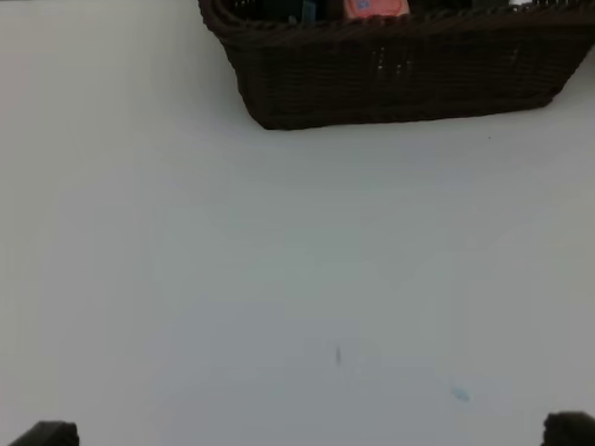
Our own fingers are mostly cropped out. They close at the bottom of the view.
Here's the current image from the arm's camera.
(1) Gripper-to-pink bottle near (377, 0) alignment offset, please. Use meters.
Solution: right: 0.044, up: 0.056
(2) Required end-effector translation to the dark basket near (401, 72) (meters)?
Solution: right: 0.052, up: 0.025, forward: 0.258
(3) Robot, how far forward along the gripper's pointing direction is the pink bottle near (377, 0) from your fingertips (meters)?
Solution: 0.301
